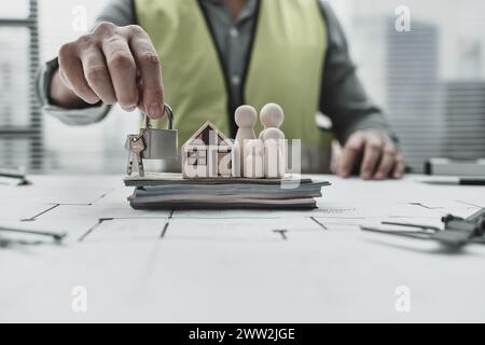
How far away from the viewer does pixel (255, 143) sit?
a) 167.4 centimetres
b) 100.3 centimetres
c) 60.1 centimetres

c

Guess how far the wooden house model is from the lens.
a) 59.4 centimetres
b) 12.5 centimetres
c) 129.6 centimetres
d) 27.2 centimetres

a

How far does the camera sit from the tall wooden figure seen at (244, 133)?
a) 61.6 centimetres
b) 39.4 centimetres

a

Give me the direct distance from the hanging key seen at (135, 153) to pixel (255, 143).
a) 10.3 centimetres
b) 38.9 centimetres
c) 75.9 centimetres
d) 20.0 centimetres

a

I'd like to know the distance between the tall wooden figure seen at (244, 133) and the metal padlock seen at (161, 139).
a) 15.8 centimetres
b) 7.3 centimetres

b

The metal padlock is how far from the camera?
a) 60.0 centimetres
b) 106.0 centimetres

a

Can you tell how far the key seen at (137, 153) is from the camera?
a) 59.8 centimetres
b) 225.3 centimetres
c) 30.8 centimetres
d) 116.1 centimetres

a

